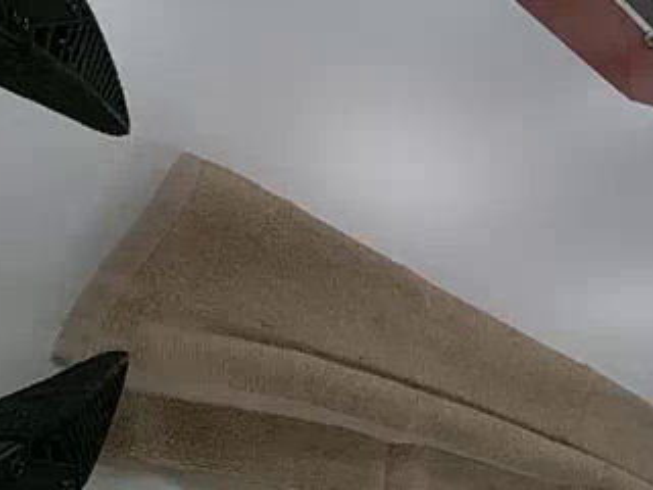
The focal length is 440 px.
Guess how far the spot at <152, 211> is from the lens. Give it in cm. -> Approximately 25.7 centimetres.
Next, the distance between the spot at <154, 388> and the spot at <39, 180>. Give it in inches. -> Approximately 5.1 inches.
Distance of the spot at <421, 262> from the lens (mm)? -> Approximately 368 millimetres.
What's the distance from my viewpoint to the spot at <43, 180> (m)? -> Approximately 0.232 metres.
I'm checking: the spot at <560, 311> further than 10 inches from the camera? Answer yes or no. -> Yes.
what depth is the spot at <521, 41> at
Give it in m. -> Approximately 0.524 metres.
